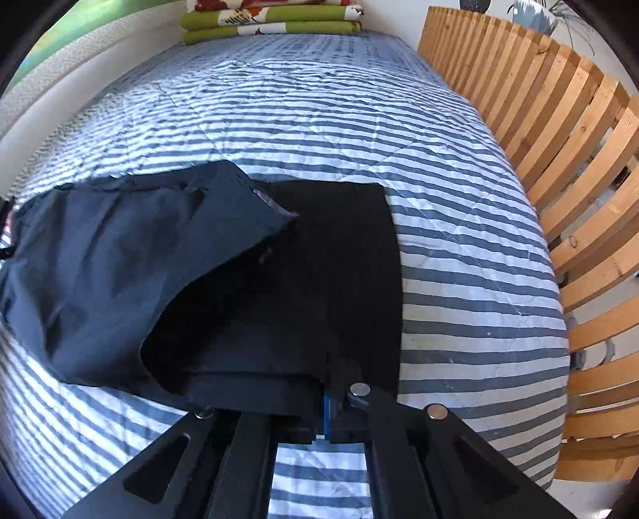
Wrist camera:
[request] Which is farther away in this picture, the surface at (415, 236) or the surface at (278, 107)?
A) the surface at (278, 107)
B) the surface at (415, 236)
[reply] A)
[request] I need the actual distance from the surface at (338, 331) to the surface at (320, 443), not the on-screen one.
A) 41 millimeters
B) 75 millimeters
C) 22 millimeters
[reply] B)
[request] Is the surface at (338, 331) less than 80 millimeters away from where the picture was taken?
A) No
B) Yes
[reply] A)
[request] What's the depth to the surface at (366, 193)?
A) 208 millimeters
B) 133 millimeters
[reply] A)
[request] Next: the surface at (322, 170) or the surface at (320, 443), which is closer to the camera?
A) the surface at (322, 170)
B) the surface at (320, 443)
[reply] B)
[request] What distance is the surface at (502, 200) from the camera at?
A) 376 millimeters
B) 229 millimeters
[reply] B)
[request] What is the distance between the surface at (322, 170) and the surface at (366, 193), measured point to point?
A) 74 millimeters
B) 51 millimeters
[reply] B)
